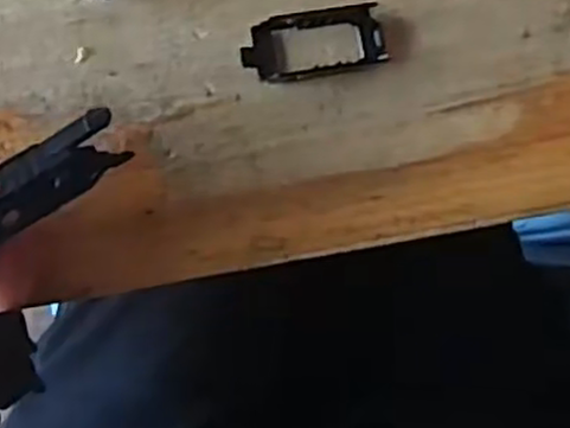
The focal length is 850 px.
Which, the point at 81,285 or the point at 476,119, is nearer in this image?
the point at 81,285

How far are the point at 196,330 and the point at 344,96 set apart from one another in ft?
0.484

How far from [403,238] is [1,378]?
0.502 feet

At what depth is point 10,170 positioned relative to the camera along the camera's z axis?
8.63 inches

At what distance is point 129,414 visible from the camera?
394mm

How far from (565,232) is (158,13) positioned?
0.454 m

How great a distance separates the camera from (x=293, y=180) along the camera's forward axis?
1.033 ft

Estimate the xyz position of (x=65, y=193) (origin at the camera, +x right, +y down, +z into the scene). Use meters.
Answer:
(-0.058, -0.005, 0.221)

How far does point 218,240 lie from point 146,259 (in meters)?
0.028

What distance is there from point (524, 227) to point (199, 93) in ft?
1.466

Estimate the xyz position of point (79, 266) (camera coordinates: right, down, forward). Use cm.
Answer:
(-7.2, 1.9, 29.5)

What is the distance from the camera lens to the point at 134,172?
30.1 centimetres

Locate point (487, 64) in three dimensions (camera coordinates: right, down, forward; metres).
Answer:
(0.074, -0.055, 0.327)

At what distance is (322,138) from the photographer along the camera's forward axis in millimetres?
314

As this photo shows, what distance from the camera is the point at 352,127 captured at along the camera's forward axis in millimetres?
316

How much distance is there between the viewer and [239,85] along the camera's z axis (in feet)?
1.018

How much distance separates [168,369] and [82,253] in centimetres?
12.3

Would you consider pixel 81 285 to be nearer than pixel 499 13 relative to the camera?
Yes

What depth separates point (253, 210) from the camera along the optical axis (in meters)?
0.314

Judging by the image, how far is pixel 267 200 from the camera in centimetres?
31.4
